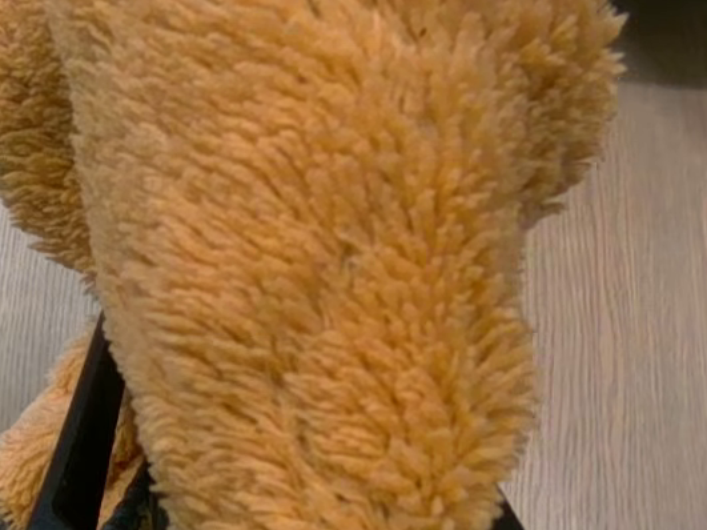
viewer distance to the point at <671, 461>: 760 millimetres
the point at <41, 312> depth: 666 millimetres
the point at <698, 312> camera range: 814 millimetres
